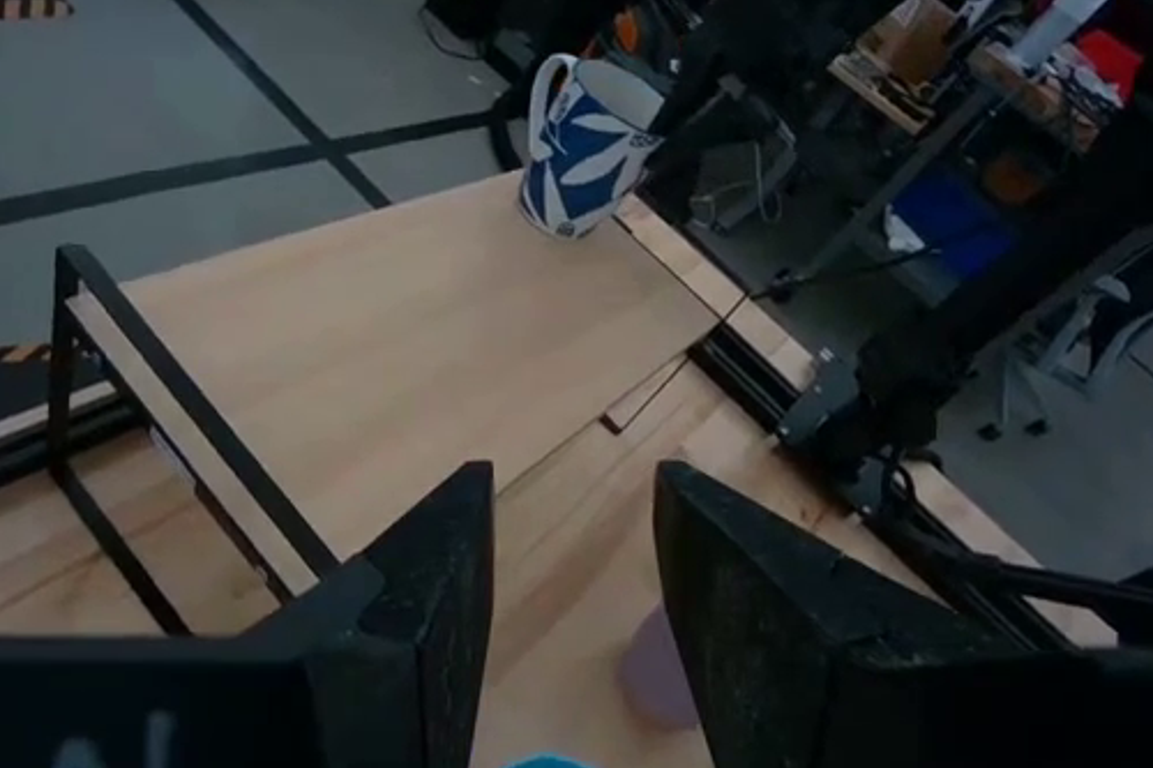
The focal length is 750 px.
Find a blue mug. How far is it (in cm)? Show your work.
Location: (591, 141)
Endpoints: (584, 234), (601, 62)
Span in pixels = √((601 − 584)² + (234 − 62)²) = 173 px
Actual span ≈ 12.0 cm
Depth = focal length × actual span ÷ span in pixels = 750 × 12.0 ÷ 173 = 52.0 cm
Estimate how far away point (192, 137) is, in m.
1.966
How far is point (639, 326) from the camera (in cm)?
53.2
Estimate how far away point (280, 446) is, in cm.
34.8
